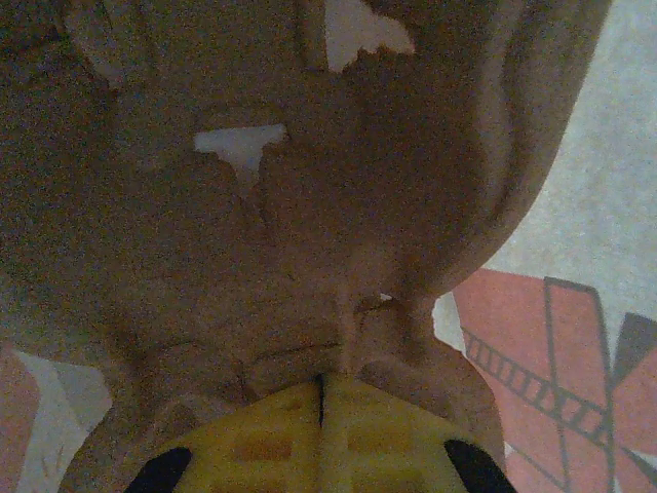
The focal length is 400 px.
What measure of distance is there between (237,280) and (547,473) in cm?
18.1

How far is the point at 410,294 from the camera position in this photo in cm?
9.7

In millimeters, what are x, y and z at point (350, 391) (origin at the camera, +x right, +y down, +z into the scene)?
(5, 29, 81)

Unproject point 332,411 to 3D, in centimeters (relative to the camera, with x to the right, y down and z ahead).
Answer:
(0.2, 2.9, 7.2)

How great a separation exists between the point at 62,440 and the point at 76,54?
0.112 meters

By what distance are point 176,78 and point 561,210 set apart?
0.116 meters

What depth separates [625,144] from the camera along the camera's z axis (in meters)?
0.121

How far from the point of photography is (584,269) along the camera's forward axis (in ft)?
0.452

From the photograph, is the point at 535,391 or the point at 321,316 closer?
the point at 321,316

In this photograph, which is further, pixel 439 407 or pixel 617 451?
pixel 617 451

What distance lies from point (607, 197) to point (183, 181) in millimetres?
128

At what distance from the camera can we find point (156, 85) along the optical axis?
8.0 cm

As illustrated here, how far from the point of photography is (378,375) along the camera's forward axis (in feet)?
0.319

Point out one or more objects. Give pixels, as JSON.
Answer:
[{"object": "brown pulp cup carrier", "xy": [308, 257]}]

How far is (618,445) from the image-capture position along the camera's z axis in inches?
6.95

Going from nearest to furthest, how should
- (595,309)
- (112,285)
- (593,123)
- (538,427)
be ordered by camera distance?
(112,285) → (593,123) → (595,309) → (538,427)

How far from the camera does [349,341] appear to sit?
96 millimetres

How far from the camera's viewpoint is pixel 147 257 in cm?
8.3
